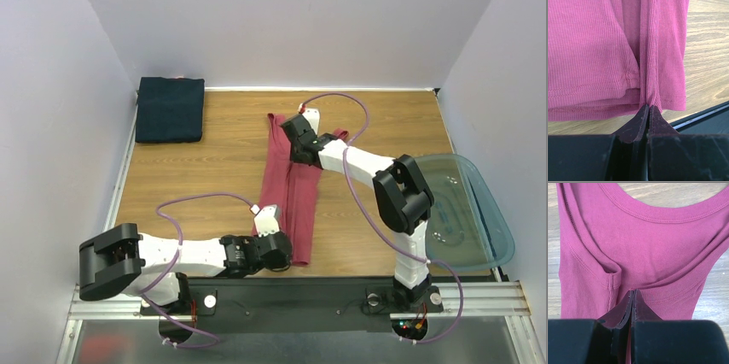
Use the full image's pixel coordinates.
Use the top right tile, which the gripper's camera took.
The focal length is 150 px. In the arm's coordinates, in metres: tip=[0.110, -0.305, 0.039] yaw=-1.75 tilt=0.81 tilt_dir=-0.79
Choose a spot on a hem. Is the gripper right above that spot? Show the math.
Hem: pixel (591, 90)
Where the gripper would land: (639, 101)
Error right in the image ≈ -0.052 m
Error up in the image ≈ 0.021 m
Image right, in the arm's axes = (cos(yaw), sin(yaw)) = (cos(-1.75), sin(-1.75)) = (-0.178, -0.984)
Image up, in the arm's axes = (-sin(yaw), cos(yaw)) = (0.984, -0.178)
Move = error right × image right + error up × image up = -0.052 × (-0.178, -0.984) + 0.021 × (0.984, -0.178) = (0.030, 0.047) m
New position = tip + move = (0.110, -0.305) + (0.030, 0.047) = (0.140, -0.258) m
Length of the move = √(0.030² + 0.047²) = 0.056 m
Lined up (within 0.02 m)? 0.056 ≥ 0.02, so no
